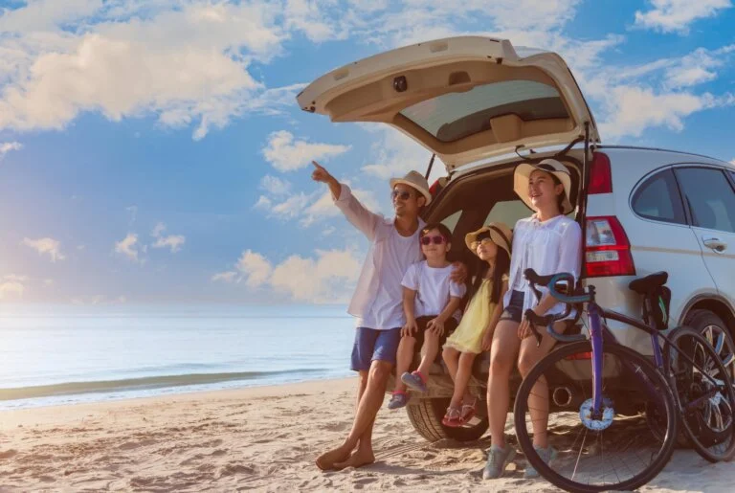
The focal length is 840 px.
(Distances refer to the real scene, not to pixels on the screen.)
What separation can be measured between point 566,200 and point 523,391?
45.9 inches

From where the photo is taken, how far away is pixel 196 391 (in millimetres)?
13305

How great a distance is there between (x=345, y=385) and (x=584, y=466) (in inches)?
328

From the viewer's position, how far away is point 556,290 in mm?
4504

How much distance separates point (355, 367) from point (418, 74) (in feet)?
6.56

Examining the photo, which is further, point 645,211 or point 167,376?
point 167,376

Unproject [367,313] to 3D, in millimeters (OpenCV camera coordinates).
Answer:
(-3, 452, 5668)

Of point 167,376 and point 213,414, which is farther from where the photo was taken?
point 167,376

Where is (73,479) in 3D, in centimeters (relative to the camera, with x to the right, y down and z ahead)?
(-199, 157, 567)

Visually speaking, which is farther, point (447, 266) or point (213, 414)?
point (213, 414)

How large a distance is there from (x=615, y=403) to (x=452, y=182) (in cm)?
206

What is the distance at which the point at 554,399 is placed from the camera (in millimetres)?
4750

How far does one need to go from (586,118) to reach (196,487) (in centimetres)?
335

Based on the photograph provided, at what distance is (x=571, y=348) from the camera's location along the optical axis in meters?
4.50

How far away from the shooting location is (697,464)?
5.08m

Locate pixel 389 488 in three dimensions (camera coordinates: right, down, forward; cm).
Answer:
(13, 144, 498)

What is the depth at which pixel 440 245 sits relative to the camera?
5453 mm

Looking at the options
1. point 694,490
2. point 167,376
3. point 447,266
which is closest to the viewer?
point 694,490

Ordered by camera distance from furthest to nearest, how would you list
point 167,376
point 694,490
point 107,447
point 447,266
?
point 167,376 → point 107,447 → point 447,266 → point 694,490

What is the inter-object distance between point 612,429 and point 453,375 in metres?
1.95

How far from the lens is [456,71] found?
197 inches

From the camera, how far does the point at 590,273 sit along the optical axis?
15.2ft

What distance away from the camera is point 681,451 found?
547 centimetres
